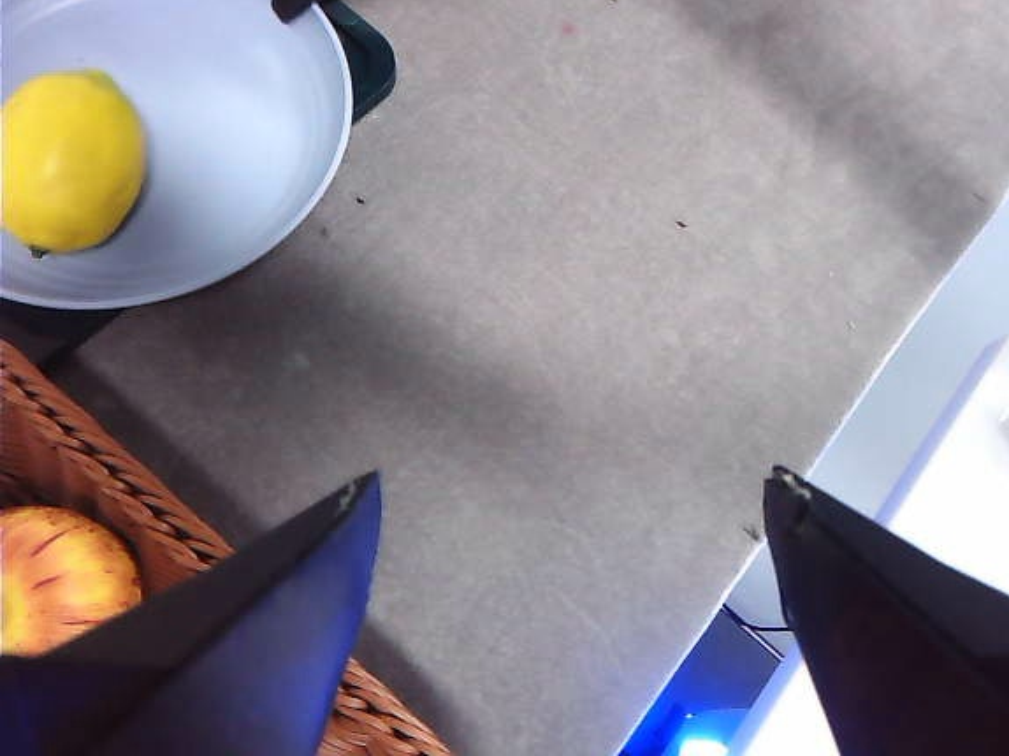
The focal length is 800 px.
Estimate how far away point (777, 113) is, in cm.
46.4
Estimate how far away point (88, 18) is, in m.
0.401
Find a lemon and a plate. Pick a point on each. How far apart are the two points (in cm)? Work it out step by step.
Lemon: pixel (69, 159), depth ≈ 32.9 cm
Plate: pixel (213, 123), depth ≈ 39.8 cm
Gap across the image ≈ 4.3 cm
Depth gap = 39.8 - 32.9 = 6.9 cm
Total distance = sqrt(gap across the image^2 + depth gap^2) = sqrt(4.3^2 + 6.9^2) = 8.1 cm
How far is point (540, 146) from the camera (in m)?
0.429
